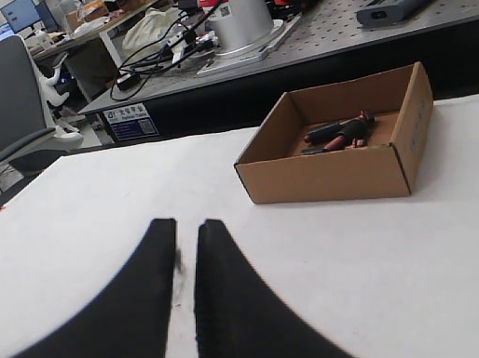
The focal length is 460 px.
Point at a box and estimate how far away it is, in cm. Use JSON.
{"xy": [378, 170], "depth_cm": 37.0}
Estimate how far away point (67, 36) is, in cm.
274.3
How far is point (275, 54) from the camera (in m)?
0.662
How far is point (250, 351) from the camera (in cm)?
6.9
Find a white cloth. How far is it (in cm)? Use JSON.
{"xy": [380, 272], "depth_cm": 31.8}
